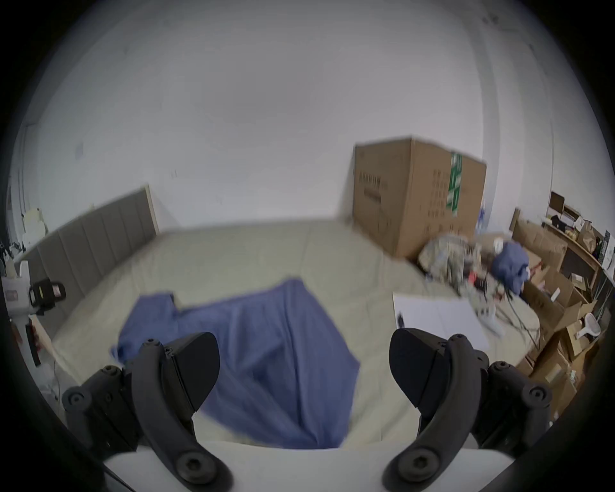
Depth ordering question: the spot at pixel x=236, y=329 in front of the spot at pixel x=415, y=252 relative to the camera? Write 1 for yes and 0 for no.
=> 1
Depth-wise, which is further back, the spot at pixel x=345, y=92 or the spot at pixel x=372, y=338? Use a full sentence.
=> Comparing the spot at pixel x=372, y=338 and the spot at pixel x=345, y=92, the more distant object is the spot at pixel x=345, y=92.
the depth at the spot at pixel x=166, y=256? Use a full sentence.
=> The spot at pixel x=166, y=256 appears at a camera distance of 788 millimetres.
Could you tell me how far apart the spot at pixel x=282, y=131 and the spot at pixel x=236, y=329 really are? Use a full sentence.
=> The spot at pixel x=282, y=131 and the spot at pixel x=236, y=329 sit about 1080 millimetres from each other.
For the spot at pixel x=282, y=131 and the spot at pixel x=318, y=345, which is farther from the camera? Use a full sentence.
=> Seen from the camera, of the spot at pixel x=282, y=131 and the spot at pixel x=318, y=345 the further one is the spot at pixel x=282, y=131.
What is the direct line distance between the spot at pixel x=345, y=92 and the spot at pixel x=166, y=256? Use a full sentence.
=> The Euclidean distance from the spot at pixel x=345, y=92 to the spot at pixel x=166, y=256 measures 1453 millimetres.
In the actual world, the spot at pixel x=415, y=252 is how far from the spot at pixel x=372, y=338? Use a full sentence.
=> The distance separating the spot at pixel x=415, y=252 and the spot at pixel x=372, y=338 is roughly 522 millimetres.
